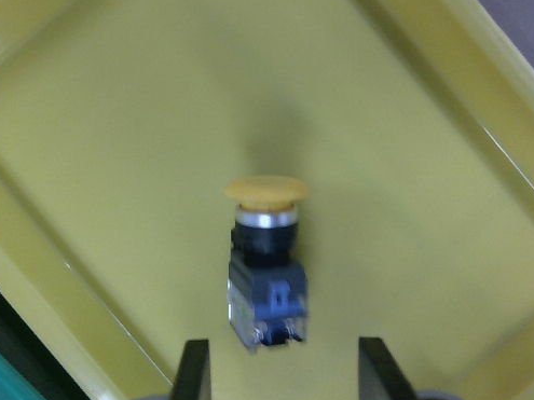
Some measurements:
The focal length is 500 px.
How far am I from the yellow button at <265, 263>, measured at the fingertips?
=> Approximately 7.8 cm.
